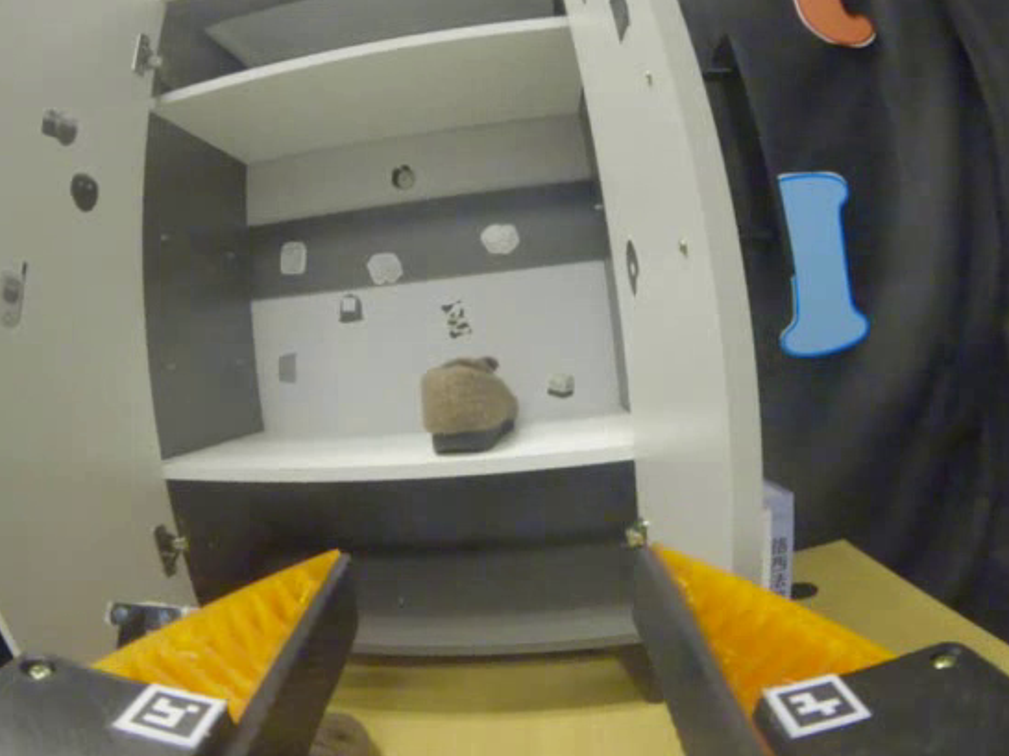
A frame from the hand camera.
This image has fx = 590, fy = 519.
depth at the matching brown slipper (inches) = 20.2
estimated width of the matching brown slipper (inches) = 3.6
